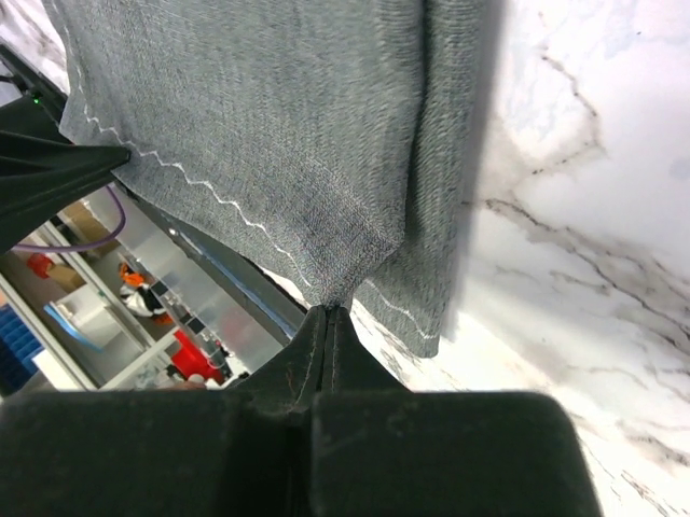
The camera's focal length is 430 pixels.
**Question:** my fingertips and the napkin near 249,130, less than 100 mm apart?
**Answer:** Yes

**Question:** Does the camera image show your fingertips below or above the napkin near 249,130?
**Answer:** Below

